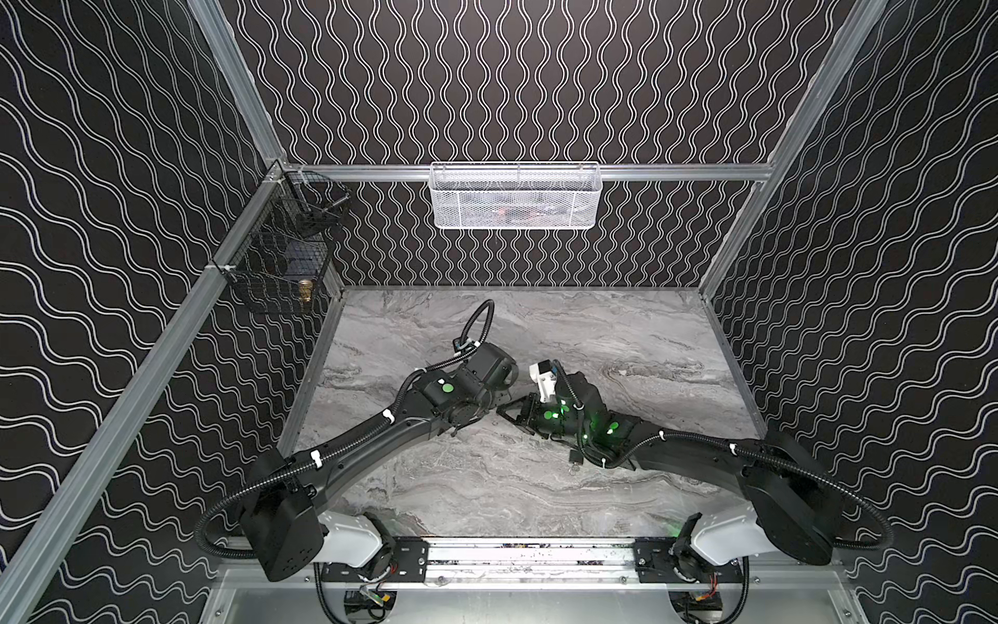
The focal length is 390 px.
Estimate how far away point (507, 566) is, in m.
0.758
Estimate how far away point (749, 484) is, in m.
0.454
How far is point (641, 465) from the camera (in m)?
0.583
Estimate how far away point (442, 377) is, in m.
0.570
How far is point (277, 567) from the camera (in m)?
0.415
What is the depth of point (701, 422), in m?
0.947
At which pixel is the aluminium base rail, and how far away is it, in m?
(536, 562), 0.770 m
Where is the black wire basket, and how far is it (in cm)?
(278, 264), 94.8 cm
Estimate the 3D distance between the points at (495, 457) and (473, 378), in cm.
36.6
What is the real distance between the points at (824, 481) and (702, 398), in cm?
61.0
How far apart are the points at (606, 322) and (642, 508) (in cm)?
51.3
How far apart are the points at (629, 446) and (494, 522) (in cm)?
37.2
